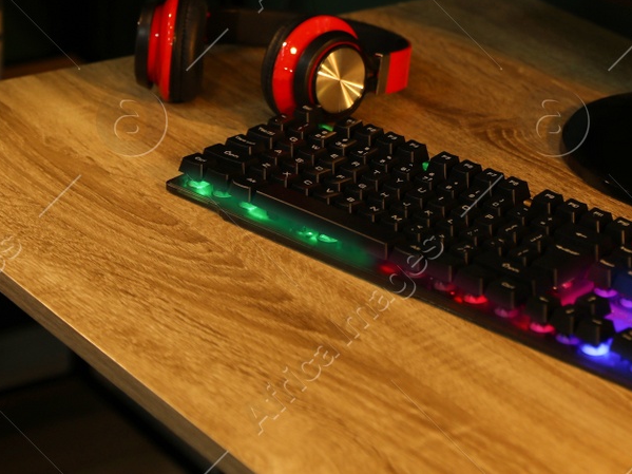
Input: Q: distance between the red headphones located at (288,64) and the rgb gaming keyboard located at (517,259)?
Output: approximately 0.27 metres
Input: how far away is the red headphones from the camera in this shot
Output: approximately 1.77 metres
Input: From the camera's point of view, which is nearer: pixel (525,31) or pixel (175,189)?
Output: pixel (175,189)
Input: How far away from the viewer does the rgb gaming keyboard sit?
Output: approximately 1.55 metres
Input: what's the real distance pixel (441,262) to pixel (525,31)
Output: approximately 0.42 metres
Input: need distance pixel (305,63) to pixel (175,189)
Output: approximately 0.13 metres
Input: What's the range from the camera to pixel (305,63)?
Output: approximately 1.76 metres
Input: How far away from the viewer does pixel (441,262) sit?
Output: approximately 1.56 metres
